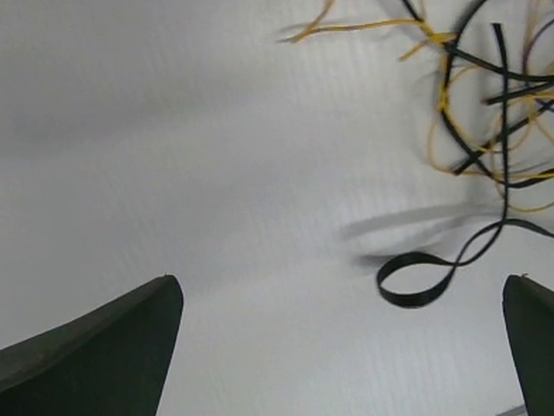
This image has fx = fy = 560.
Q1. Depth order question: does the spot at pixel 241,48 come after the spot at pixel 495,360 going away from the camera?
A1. No

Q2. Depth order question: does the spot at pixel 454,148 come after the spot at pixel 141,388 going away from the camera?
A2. Yes

